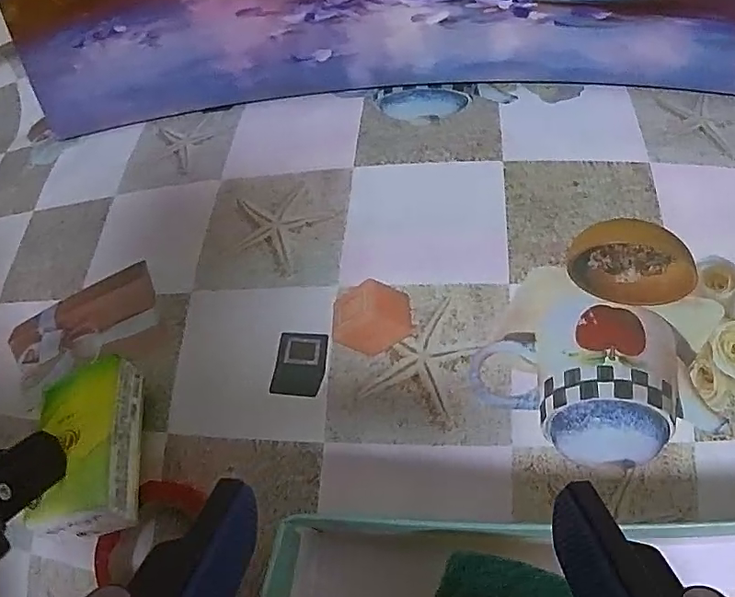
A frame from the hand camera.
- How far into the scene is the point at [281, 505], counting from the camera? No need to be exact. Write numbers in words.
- One hundred ninety millimetres
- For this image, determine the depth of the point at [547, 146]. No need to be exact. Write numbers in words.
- Two hundred thirty-eight millimetres
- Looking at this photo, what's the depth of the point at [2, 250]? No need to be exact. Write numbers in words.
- Two hundred eighty-nine millimetres
